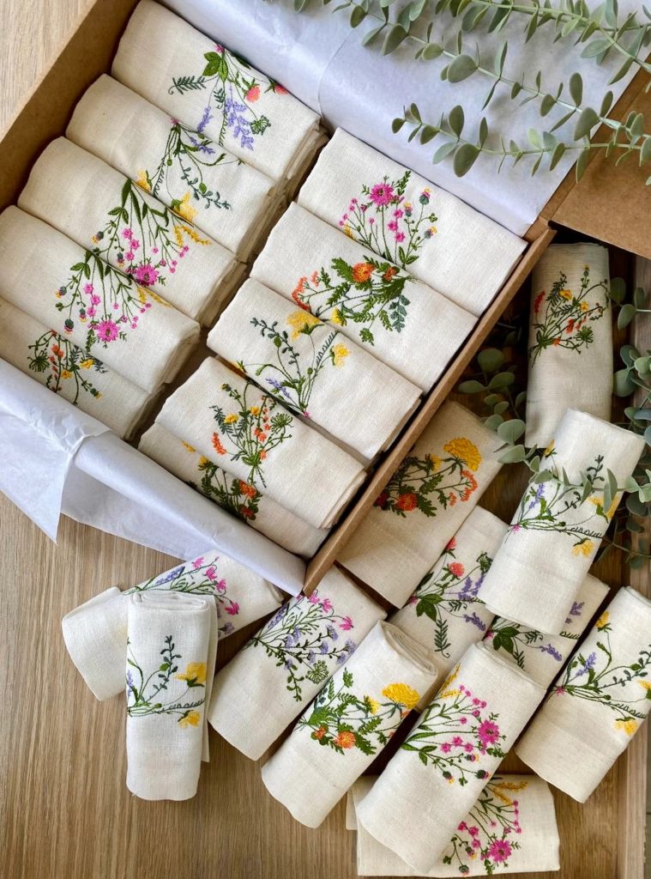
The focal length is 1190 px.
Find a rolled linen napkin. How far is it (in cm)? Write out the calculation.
Pixel: (410, 221)
Endpoints: (317, 163), (505, 280)
Size in the image = √((505 − 317)² + (280 − 163)²) = 221 px
True size ≈ 14.5 cm
Depth = focal length × true size ÷ size in the image = 1190 × 14.5 ÷ 221 = 78.1 cm
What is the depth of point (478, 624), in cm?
84.8
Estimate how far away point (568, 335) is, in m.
0.832
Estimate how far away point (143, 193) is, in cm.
80.8
